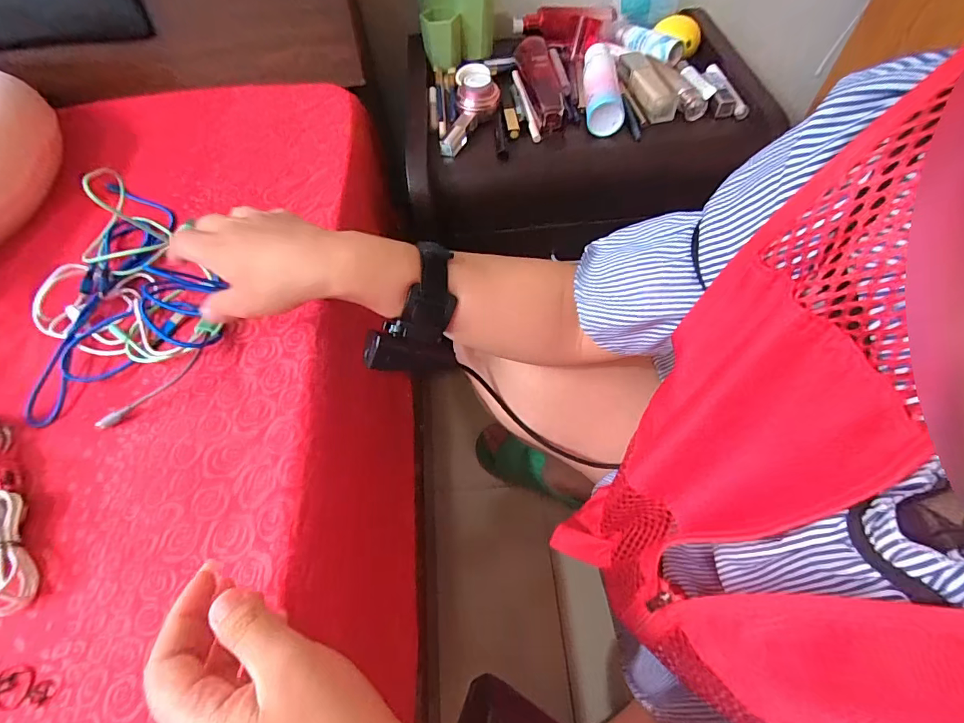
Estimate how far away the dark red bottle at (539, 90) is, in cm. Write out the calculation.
Edge pixels: (526, 37), (557, 129)
Actual span ≈ 13.2 cm
Span in the image = √((557 − 526)² + (129 − 37)²) = 97 px
Focal length ≈ 450 px
Depth = focal length × actual span / span in the image = 450 × 13.2 / 97 = 61.2 cm
